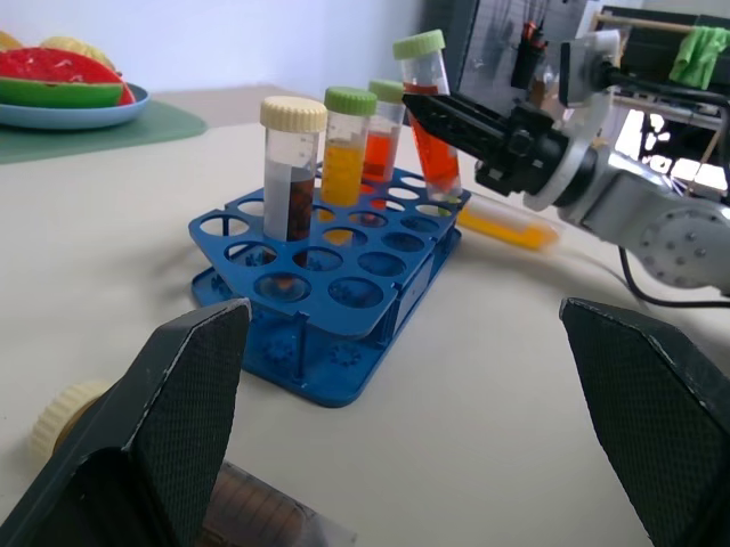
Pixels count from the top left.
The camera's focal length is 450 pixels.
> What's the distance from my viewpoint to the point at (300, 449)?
7.7 inches or so.
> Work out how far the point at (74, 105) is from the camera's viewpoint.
It's roughly 18.0 inches from the lens.
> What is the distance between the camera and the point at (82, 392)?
About 6.5 inches.
